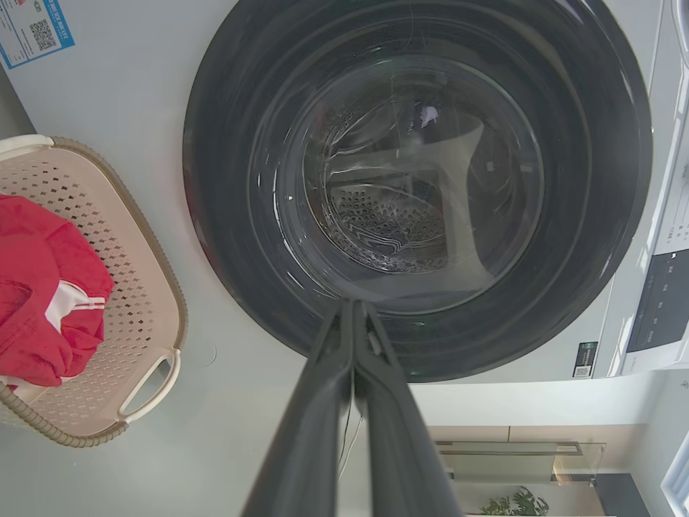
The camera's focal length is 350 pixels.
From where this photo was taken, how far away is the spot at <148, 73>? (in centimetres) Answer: 34.9 centimeters
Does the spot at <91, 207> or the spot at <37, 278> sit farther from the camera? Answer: The spot at <91, 207>
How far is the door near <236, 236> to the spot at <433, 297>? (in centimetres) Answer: 24.5 centimeters
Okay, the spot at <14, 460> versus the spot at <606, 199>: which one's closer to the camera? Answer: The spot at <606, 199>
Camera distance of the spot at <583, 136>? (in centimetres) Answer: 29.7 centimeters
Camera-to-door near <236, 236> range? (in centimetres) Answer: 39.8 centimeters
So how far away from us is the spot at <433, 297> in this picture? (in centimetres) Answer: 43.8 centimeters
